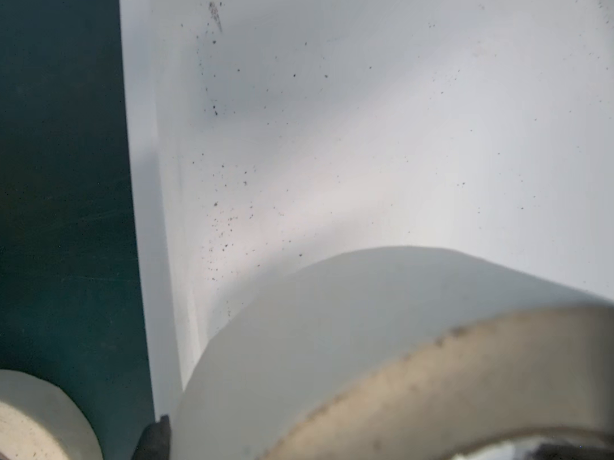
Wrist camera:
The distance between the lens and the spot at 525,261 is 250 mm.
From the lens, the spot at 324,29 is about 219 mm away.
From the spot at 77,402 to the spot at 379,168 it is 201 mm.
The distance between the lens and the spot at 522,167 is 250 mm.
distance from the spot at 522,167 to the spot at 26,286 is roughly 286 mm
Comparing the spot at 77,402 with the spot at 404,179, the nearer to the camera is the spot at 77,402.
